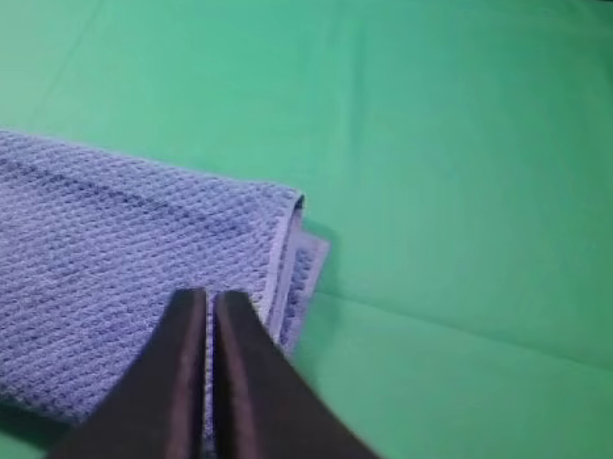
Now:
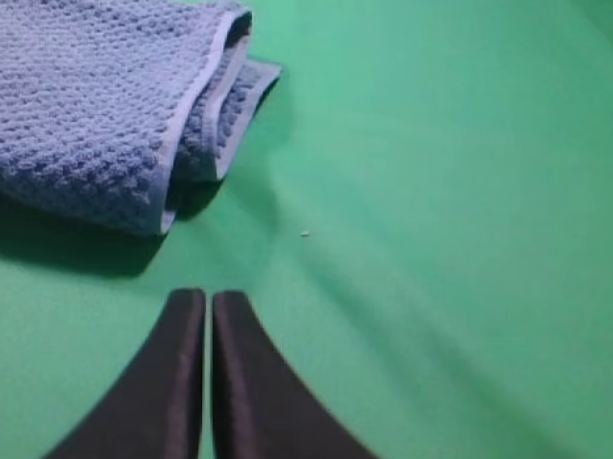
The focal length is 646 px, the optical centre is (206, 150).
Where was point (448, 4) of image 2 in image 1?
[495, 124]
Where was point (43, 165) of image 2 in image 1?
hidden
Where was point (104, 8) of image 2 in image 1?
[176, 206]
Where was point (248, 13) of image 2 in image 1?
[301, 198]
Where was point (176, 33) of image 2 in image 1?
[238, 232]
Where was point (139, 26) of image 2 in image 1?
[207, 225]
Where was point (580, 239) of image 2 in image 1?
[574, 447]
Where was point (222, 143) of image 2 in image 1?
hidden
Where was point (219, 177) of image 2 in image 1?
hidden
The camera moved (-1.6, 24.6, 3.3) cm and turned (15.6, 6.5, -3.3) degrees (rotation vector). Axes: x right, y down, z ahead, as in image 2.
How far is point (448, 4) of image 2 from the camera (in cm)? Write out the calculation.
Match in image 1: (495, 124)
Lens distortion: small
With the camera's turn undone = (495, 124) rotated by (-15.6, -6.5, 3.3) degrees = (414, 315)
Parallax in y = 315 − 4 = 311 px
Pixels from centre = 315 − 150 = 165 px
Depth = (focal length × move down − pixels from centre × move ahead) / parallax = (646 × 24.6 − 165 × 3.3) / 311 = (15891.6 − 544.5) / 311 = 15347.1 / 311 = 49.3 cm
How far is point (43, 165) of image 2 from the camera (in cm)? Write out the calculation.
Match in image 1: hidden, so can't triangulate
Estimated depth ≈ 28.0 cm
